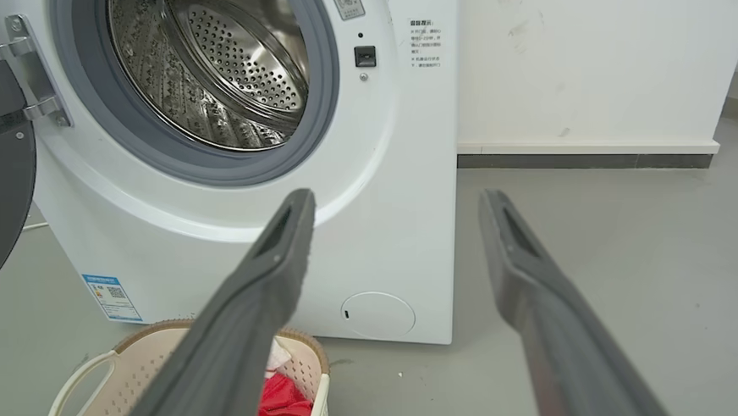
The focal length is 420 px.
Tell me how far into the scene the spot at (731,138) sits, measured from the camera. Tell me briefly.
That's 1.139 m.
Tell me how far into the scene the spot at (580,60) sits, measured from the camera. Tell me briefly.
That's 0.935 m.
Tell me how far into the scene the spot at (72,101) sits, measured from the camera. Tell me briefly.
That's 0.533 m.
Tell me how far into the scene the spot at (71,336) sits, measured from the camera. Tell me briefly.
That's 0.806 m.
Tell me how far into the scene the spot at (118,380) sits, measured from the camera. Tell me briefly.
That's 0.570 m.
Tell me how far into the scene the spot at (337,141) sits, measured from the camera. Tell me briefly.
That's 0.502 m.
What's the depth to the spot at (319,367)? Tell me briefly.
Looks like 0.549 m.
